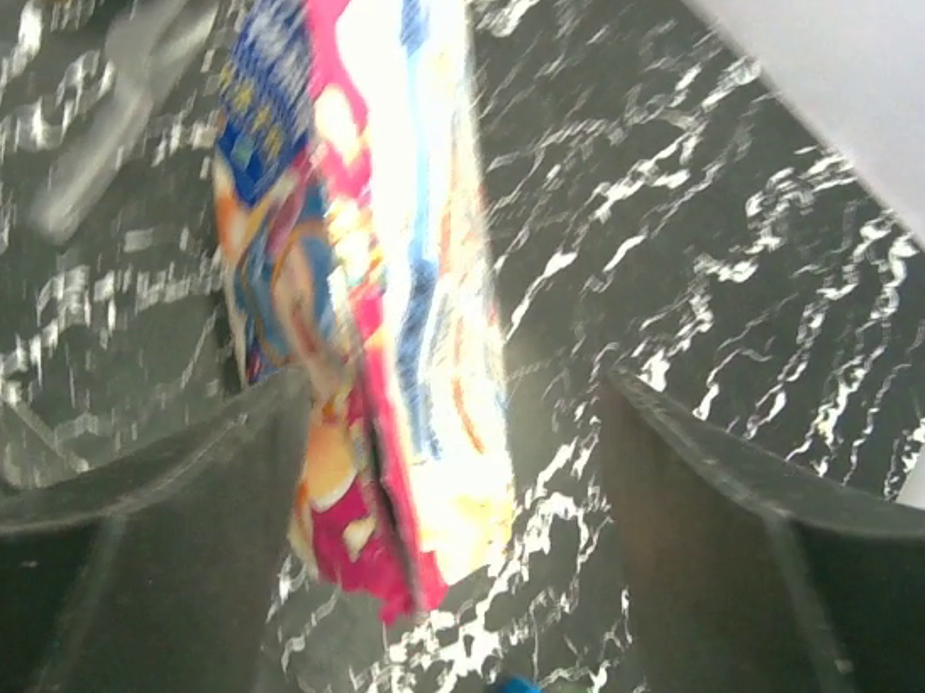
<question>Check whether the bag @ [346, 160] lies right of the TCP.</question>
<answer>No.</answer>
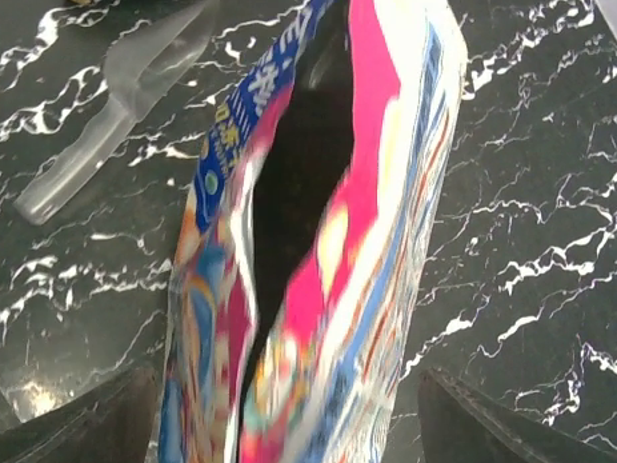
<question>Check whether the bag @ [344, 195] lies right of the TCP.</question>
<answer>Yes.</answer>
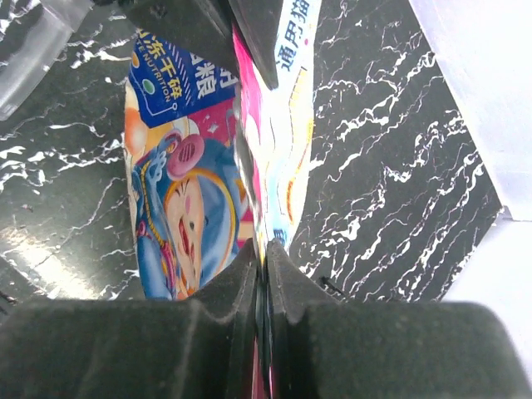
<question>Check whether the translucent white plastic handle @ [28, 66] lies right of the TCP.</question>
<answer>No.</answer>
